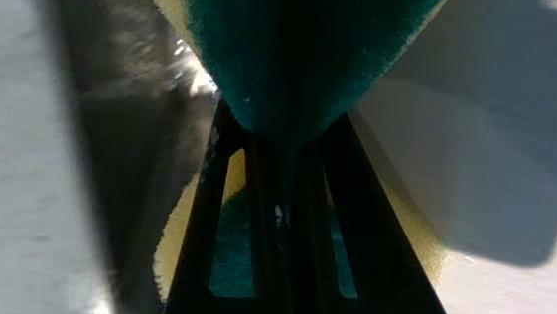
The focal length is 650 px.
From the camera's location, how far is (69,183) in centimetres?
24.5

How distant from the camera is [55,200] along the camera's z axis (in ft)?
0.813

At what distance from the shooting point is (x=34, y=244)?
0.258m

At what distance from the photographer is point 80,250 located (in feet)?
0.855

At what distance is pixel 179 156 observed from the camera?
40.1 centimetres

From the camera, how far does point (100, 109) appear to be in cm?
26.9

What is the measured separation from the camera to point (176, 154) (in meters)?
0.403
